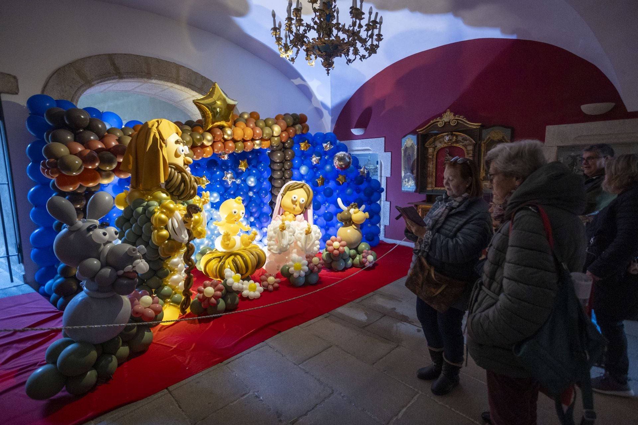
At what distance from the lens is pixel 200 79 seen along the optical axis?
5.60 metres

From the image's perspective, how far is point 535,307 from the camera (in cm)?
120

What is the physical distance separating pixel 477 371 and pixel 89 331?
302 centimetres

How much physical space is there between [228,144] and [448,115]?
4.09 m

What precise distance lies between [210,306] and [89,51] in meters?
4.06

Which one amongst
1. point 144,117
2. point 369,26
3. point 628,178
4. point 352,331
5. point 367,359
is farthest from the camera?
point 144,117

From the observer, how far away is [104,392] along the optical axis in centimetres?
230

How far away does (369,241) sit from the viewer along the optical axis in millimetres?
6266

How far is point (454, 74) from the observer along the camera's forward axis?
19.1ft

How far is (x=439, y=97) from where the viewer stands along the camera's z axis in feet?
19.9

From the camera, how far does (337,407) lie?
2.18m

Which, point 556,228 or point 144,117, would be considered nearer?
point 556,228

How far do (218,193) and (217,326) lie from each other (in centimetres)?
242

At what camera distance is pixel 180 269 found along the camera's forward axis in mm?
3406

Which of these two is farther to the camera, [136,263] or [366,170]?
[366,170]

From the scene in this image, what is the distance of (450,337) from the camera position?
2.07 meters

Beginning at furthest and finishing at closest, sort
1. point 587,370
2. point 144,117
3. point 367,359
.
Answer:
point 144,117 > point 367,359 > point 587,370

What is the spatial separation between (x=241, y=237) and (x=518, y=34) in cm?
536

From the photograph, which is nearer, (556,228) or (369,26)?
(556,228)

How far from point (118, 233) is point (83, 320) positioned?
3.02ft

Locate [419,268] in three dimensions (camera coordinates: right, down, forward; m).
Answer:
(0.68, 0.38, 2.09)

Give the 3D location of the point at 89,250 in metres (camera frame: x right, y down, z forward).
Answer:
(-1.66, 0.28, 2.23)

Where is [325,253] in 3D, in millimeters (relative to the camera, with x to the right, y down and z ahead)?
(109, 653, 4949)
